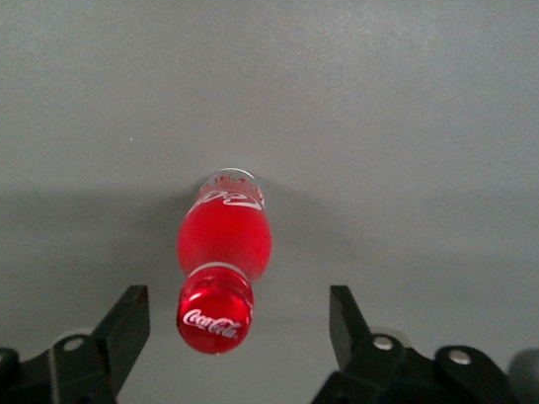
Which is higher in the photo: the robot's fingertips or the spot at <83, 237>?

the spot at <83, 237>

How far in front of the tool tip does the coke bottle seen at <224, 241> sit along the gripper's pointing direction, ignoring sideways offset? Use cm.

2.7 cm

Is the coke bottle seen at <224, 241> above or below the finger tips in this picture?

above

